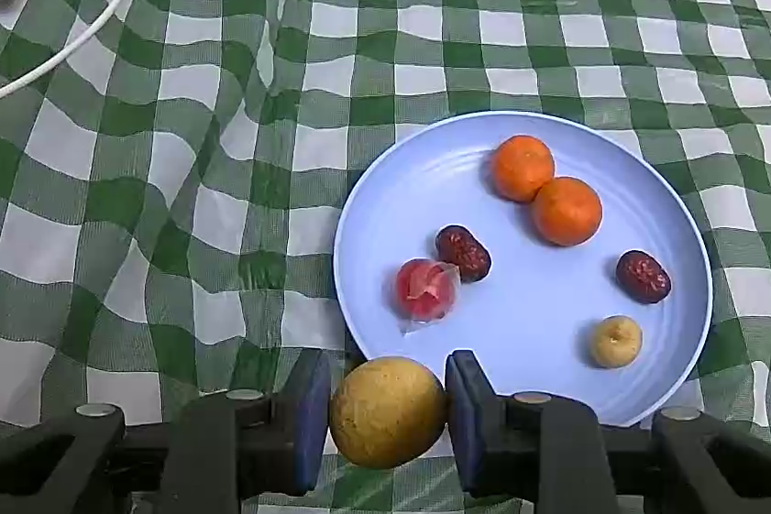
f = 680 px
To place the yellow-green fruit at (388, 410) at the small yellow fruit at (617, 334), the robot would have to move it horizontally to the right in the image.
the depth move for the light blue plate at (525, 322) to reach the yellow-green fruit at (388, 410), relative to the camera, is closer
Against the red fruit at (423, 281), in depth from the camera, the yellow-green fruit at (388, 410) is closer.
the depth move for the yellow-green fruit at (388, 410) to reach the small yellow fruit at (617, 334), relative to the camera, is farther
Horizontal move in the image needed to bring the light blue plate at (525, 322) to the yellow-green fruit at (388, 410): left.
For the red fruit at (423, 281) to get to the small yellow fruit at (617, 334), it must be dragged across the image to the right.
